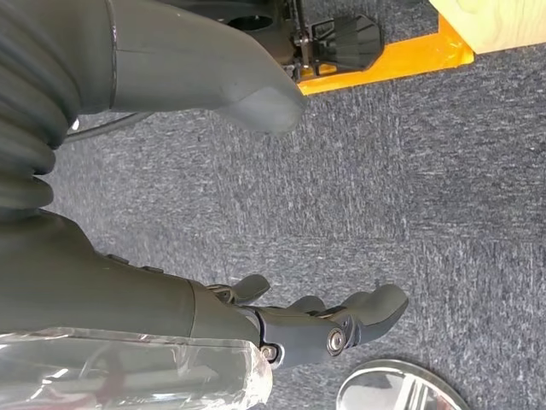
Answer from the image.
Input: How far back from the lens is pixel <540, 221>? No need to be exact.
Output: Approx. 23 inches
Input: Need to know how much deeper pixel <289, 143> is than pixel <460, 110>. No need to be exact.
Output: Approx. 9 inches
Input: Give me the depth of pixel <513, 335>. No need to be exact.
Output: Approx. 25 inches
Input: what's the real distance pixel <540, 221> to pixel <351, 250>
No need to be exact.
Output: Approx. 14 inches
